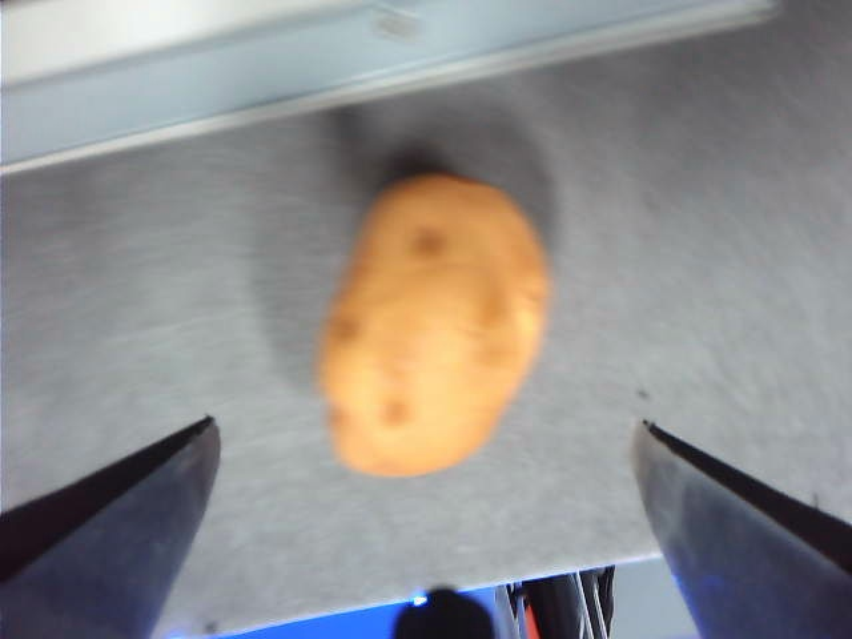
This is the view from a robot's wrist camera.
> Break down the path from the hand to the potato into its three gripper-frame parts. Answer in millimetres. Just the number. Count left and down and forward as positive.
[0, -8, 47]
